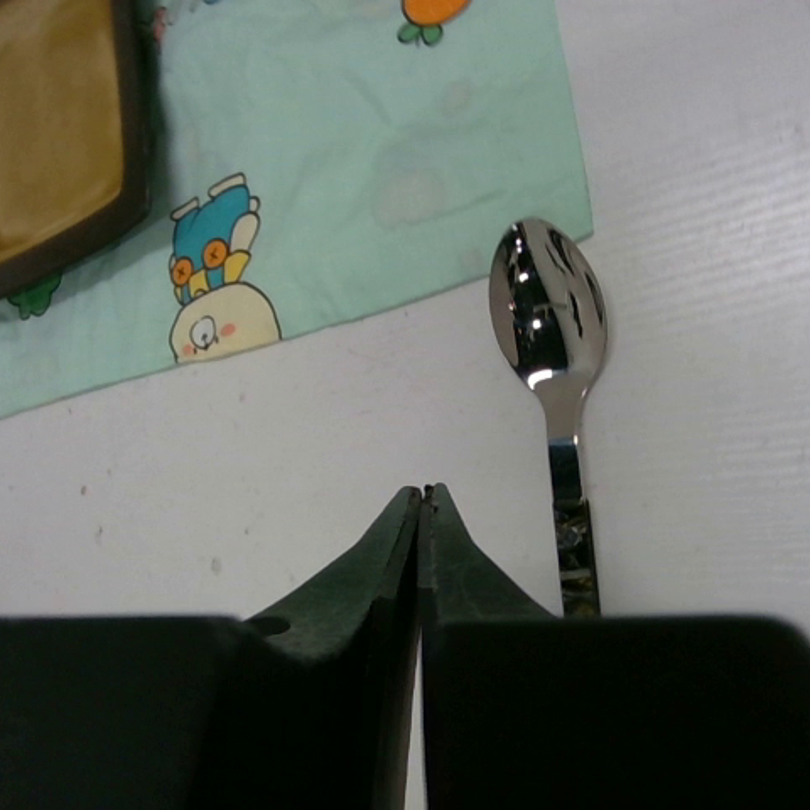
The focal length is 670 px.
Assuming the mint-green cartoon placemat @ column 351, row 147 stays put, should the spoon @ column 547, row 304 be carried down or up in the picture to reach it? up
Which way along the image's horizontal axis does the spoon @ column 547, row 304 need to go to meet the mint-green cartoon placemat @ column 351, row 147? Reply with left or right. left
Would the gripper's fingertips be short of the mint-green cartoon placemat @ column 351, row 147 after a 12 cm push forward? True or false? True.
